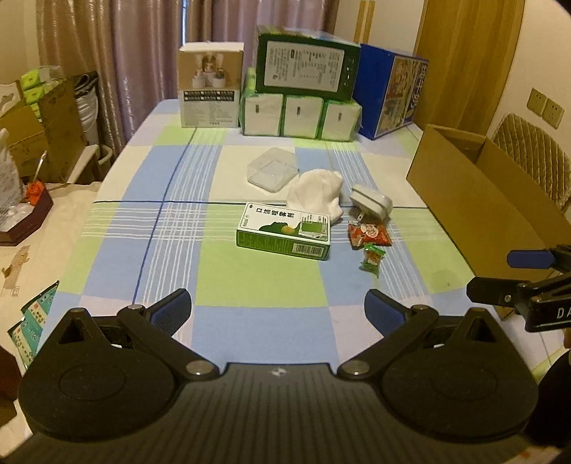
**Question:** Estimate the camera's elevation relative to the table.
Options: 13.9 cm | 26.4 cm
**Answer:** 26.4 cm

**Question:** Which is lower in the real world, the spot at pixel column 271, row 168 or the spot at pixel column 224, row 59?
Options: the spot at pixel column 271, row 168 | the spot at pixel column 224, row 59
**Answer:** the spot at pixel column 271, row 168

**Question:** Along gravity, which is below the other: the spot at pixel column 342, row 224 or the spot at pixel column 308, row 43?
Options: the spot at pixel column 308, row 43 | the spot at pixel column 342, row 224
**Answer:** the spot at pixel column 342, row 224

